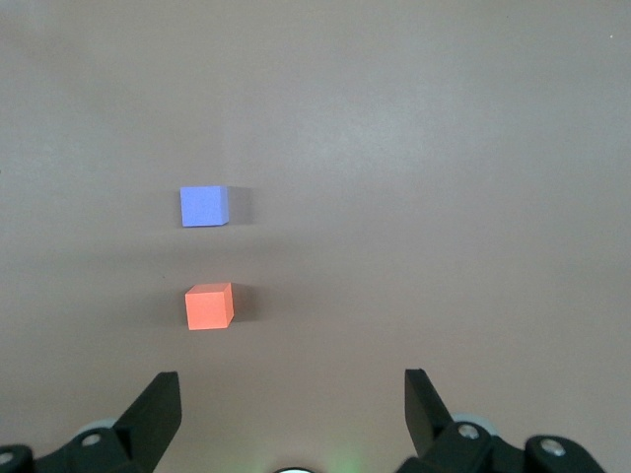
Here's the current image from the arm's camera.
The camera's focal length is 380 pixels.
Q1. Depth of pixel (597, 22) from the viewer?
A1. 612 millimetres

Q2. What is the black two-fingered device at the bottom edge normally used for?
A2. Grasping and holding objects

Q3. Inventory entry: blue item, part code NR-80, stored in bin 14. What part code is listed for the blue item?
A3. NR-80

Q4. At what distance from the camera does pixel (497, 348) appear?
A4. 691 millimetres

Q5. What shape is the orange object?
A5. A cube

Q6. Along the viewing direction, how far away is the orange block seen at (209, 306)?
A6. 606 millimetres

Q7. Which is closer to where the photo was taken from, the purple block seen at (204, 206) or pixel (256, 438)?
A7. The purple block seen at (204, 206)

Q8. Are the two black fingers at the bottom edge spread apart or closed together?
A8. The two black fingers are spread apart.

